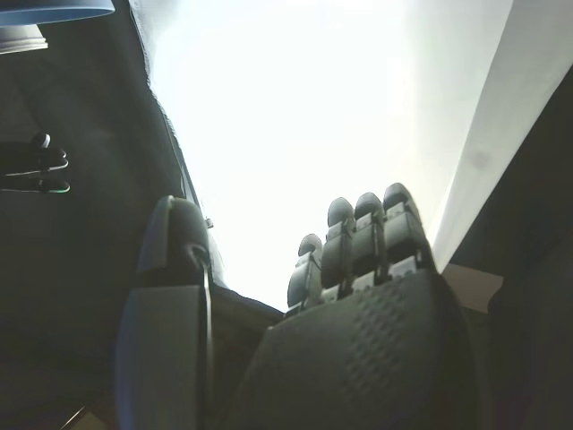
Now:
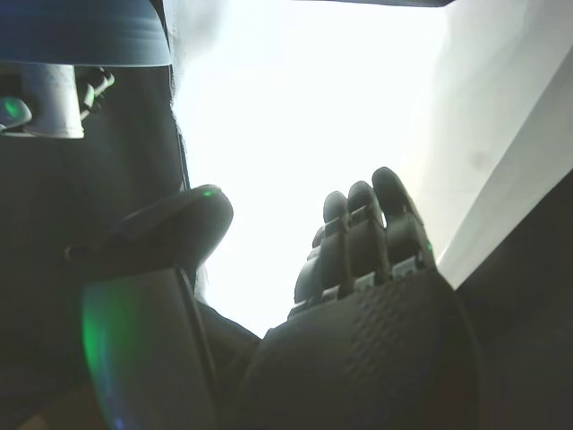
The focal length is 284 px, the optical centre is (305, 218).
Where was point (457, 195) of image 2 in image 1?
[454, 111]
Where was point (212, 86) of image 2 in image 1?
[185, 54]
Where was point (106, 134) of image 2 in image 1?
[95, 129]
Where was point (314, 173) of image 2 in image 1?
[301, 123]
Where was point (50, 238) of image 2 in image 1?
[61, 240]
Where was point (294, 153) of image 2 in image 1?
[277, 107]
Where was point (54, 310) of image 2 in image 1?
[78, 309]
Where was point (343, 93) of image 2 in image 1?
[314, 25]
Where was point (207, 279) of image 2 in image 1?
[222, 263]
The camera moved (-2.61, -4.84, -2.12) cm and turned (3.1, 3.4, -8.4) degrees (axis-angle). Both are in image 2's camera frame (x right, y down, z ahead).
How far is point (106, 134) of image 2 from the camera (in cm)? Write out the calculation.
Match in image 1: (95, 129)
Lens distortion: too large to triangulate
Estimated depth ≈ 62.6 cm
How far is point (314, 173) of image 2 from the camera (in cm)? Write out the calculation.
Match in image 1: (301, 123)
Lens distortion: small
Without the rotation = (301, 123) rotated by (-3.1, -3.4, 8.4) degrees = (297, 139)
Disparity in y = 139 - 173 = -34 px
Pixels from centre = 139 - 218 = -79 px
Depth = (focal length · move down - pixels from centre · move ahead) / disparity = (284 · (-4.84) - (-79) · (-2.12)) / (-34) = (-1374.56 - 167.48) / (-34) = -1542.04 / (-34) = 45.4 cm
